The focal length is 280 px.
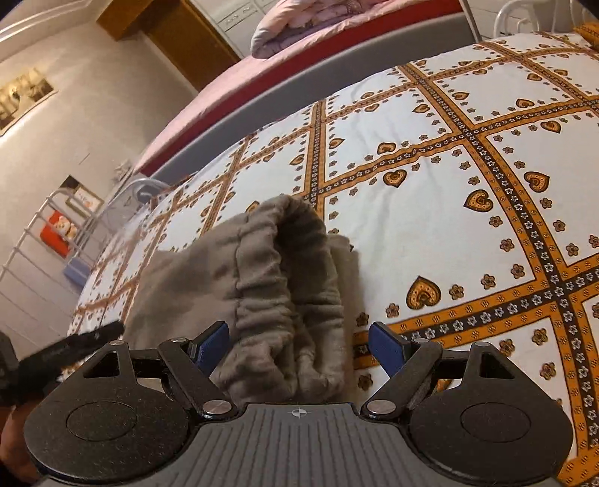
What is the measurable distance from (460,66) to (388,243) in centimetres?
39.4

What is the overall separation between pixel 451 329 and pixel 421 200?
0.125 metres

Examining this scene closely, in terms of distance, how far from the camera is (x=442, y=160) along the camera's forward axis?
0.248 m

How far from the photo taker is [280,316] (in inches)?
6.09

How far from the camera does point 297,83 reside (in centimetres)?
94.1

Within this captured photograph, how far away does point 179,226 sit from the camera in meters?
0.534

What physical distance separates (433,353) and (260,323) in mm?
99

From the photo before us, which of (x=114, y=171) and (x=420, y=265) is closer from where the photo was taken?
(x=420, y=265)

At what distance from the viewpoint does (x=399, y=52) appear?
79.1 cm

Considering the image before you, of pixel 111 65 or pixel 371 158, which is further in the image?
pixel 111 65

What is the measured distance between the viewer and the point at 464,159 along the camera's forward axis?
233 millimetres

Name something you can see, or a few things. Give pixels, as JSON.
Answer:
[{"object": "pants", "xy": [285, 278]}]

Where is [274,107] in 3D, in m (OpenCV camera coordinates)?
(-0.103, -0.620, 1.025)

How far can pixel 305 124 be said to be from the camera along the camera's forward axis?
479mm

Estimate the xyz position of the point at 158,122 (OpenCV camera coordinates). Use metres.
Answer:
(-1.878, -1.819, 3.056)

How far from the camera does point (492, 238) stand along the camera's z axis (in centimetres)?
17.8

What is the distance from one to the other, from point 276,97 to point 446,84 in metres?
0.831

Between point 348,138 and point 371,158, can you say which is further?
point 348,138
